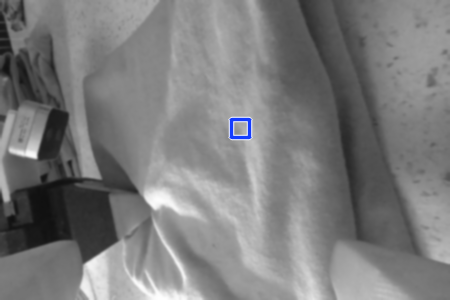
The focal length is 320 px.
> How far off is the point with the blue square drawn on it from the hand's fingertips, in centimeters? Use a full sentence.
The point with the blue square drawn on it is located 6.2cm from the end effector's fingertips.
